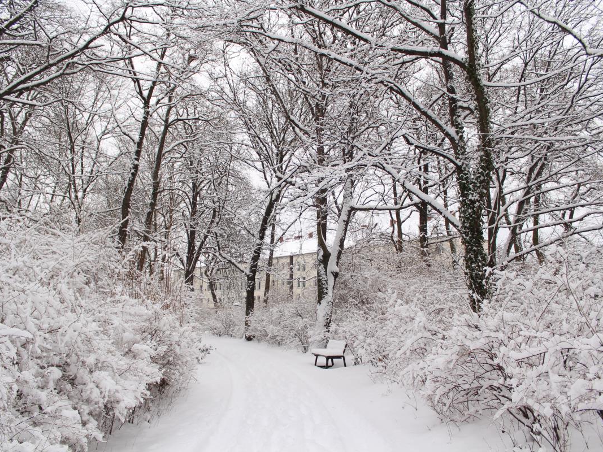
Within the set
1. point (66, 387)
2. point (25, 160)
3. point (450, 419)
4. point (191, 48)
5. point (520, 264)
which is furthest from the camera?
point (25, 160)

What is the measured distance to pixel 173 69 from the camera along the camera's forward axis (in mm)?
8591

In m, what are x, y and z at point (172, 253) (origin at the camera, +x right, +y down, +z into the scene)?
(-2.73, 0.58, 7.14)

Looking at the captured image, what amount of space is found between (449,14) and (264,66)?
14.4ft

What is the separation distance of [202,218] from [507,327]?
18.4 meters

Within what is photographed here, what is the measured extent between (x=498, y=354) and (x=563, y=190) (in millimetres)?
11282

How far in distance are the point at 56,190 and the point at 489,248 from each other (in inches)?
605

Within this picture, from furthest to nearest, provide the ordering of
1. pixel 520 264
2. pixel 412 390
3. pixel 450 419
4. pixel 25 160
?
pixel 25 160 > pixel 520 264 > pixel 412 390 > pixel 450 419

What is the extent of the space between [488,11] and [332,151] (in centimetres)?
674

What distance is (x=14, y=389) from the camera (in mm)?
2171

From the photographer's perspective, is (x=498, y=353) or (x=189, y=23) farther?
(x=189, y=23)

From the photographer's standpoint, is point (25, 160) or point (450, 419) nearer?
point (450, 419)

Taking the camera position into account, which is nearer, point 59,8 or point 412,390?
point 412,390

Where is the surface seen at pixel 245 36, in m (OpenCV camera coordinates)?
(-1.24, -4.17, 7.50)

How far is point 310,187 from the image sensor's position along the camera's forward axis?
273 inches

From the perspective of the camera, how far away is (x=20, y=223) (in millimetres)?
3659

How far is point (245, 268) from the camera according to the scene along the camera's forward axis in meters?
18.6

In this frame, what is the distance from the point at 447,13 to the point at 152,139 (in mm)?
15406

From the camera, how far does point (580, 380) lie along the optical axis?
7.23 feet

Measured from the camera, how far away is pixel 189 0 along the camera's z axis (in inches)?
287

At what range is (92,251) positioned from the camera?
445 cm

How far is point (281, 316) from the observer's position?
1498 cm

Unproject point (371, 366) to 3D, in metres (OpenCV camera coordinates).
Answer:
(1.59, 3.25, 7.95)
